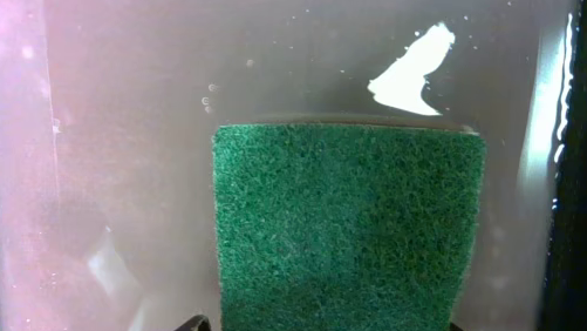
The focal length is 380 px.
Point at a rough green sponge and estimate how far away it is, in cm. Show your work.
Position in the image: (348, 197)
Endpoints: (220, 267), (466, 267)
Apparent size = 466 - 220 = 246 px
Physical size: about 5.2 cm
Depth = focal length * physical size / apparent size = 380 * 5.2 / 246 = 8.0 cm
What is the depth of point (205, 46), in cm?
10.4
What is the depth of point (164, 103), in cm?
10.8
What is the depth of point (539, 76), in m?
0.095
